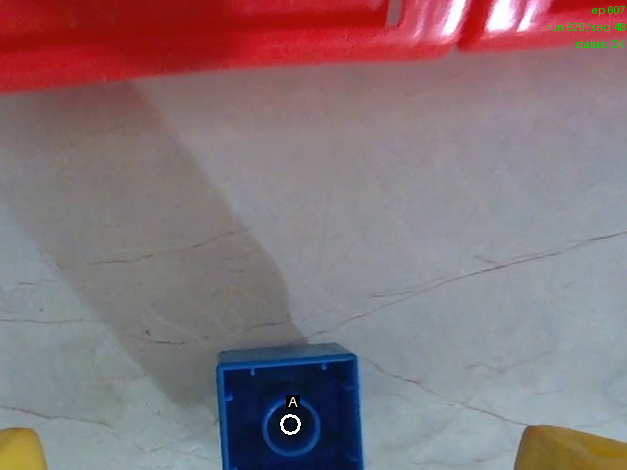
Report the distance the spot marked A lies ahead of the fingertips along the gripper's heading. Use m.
0.02 m
